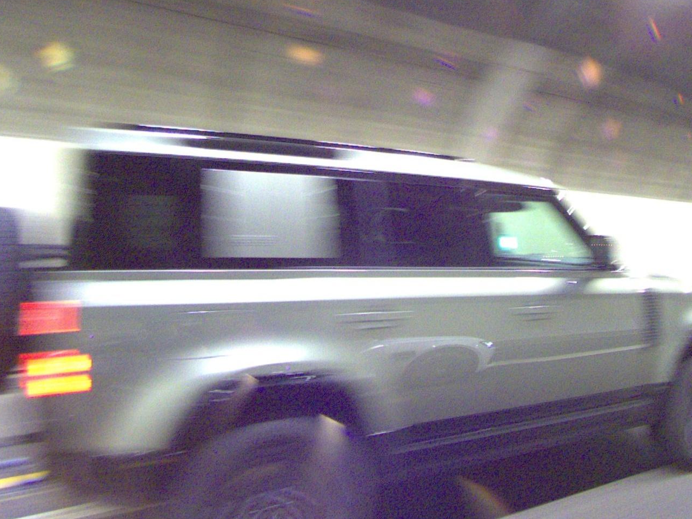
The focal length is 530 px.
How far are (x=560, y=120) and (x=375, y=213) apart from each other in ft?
47.7

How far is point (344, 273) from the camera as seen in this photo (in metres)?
2.35

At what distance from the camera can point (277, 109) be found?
11972mm

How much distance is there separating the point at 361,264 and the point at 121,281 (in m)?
1.00

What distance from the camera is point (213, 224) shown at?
219cm

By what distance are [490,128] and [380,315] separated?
13.1 m

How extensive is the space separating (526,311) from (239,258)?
154 centimetres

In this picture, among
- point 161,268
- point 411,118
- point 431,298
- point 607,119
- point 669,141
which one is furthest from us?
point 669,141

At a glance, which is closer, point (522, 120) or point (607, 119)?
point (522, 120)

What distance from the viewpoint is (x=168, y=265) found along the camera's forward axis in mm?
2073

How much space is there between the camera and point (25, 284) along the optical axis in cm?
188

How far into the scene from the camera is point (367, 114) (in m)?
12.8

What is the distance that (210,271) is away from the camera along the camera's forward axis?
2.07 metres

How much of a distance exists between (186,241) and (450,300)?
1.23 meters

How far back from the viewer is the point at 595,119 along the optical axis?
15416mm

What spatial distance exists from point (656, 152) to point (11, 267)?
20.1 metres

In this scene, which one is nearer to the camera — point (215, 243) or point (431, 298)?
point (215, 243)

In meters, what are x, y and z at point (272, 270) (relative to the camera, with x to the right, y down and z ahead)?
(-0.31, 0.04, 2.36)

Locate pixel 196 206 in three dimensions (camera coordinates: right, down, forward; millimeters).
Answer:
(-612, -211, 2270)

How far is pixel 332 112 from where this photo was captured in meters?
12.4

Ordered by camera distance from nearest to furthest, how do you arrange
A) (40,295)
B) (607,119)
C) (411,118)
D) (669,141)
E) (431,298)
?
(40,295), (431,298), (411,118), (607,119), (669,141)

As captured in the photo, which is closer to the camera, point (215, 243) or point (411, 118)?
point (215, 243)

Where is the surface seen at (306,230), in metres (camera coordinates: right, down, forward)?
(-0.28, -0.20, 3.87)
